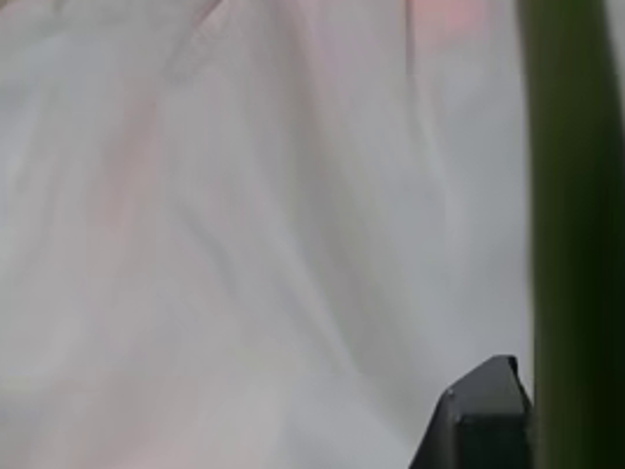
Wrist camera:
Looking through the camera, point (101,288) is about 0.25 metres away.
From point (369,87) to point (50,45) it is 0.11 metres.
The camera's distance to point (369,87) comes out to 0.23 metres.
Comparing point (61,446) with point (334,416), the nearer to the camera is point (334,416).
Between point (248,288) and point (50,45), the one lying at greater depth is point (50,45).
distance from point (248,288) to point (115,397) is roughly 0.05 metres
Point (115,397) is at a depth of 0.24 metres.
